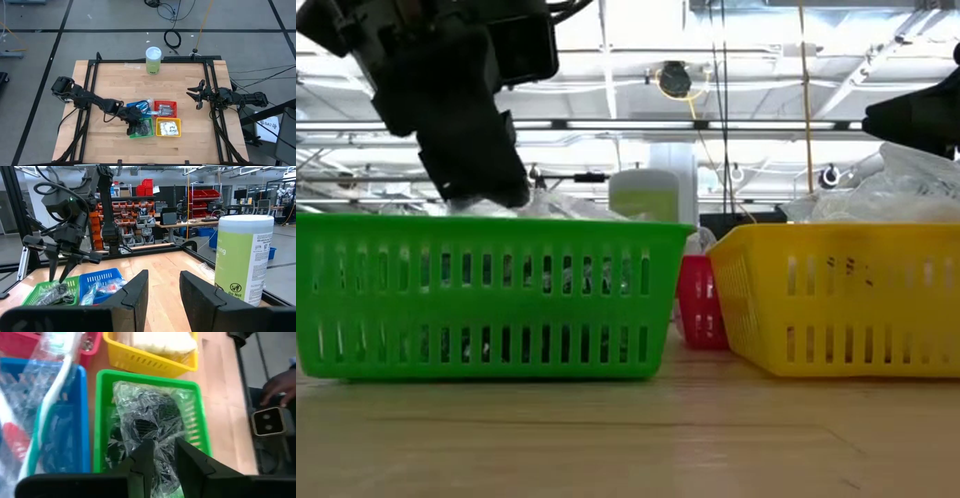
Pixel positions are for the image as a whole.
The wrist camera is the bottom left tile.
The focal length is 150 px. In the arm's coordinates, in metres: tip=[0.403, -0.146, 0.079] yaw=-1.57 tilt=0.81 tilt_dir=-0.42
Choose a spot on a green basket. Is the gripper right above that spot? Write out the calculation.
Green basket: pixel (150, 431)
Spot straight below the gripper: (131, 455)
Gap right in the picture ≈ 0.007 m
Gap up in the picture ≈ 0.019 m
Picture right, in the arm's axes = (cos(yaw), sin(yaw)) = (cos(-1.57), sin(-1.57)) = (0.001, -1.000)
Picture up, in the arm's axes = (-sin(yaw), cos(yaw)) = (1.000, 0.001)
Move = gap right × picture right + gap up × picture up = 0.007 × (0.001, -1.000) + 0.019 × (1.000, 0.001) = (0.019, -0.007) m
Target = tip + move = (0.403, -0.146) + (0.019, -0.007) = (0.422, -0.153) m
Length of the move = √(0.019² + (-0.007)²) = 0.02025 m
Lined up (within 0.02 m)? 0.02025 ≥ 0.02, so no
